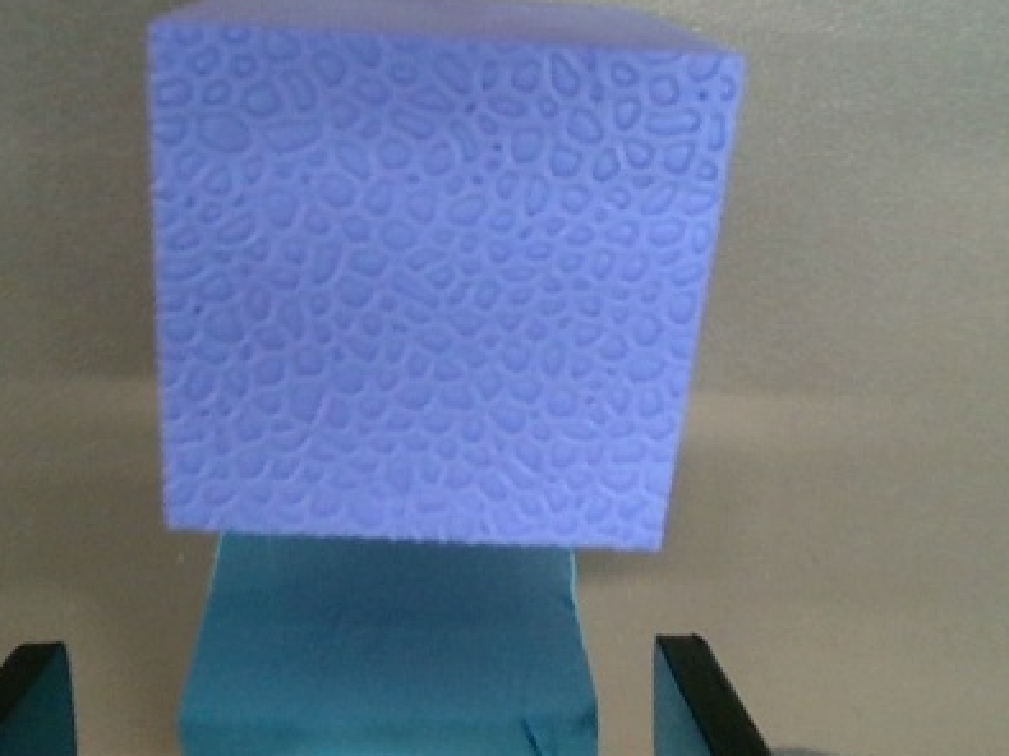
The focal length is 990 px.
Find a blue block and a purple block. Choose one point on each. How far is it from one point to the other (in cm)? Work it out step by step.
Blue block: pixel (386, 713), depth ≈ 12.8 cm
Purple block: pixel (438, 208), depth ≈ 10.1 cm
Gap across the image ≈ 6.4 cm
Depth gap = 12.8 - 10.1 = 2.7 cm
Total distance = sqrt(gap across the image^2 + depth gap^2) = sqrt(6.4^2 + 2.7^2) = 6.9 cm
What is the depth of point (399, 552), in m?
0.159
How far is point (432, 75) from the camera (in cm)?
9.6
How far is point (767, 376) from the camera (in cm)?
17.6
